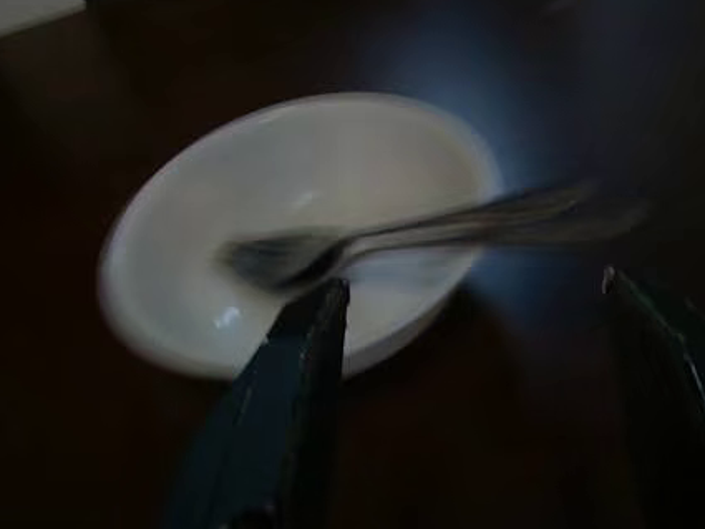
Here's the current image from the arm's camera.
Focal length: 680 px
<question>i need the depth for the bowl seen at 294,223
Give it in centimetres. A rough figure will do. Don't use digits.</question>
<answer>Twenty-eight centimetres</answer>
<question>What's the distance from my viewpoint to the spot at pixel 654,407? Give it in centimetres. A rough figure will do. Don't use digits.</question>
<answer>Eight centimetres</answer>
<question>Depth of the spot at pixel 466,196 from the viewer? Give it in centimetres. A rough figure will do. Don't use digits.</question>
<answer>Twenty-four centimetres</answer>
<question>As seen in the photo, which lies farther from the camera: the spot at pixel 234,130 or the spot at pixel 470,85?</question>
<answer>The spot at pixel 470,85</answer>
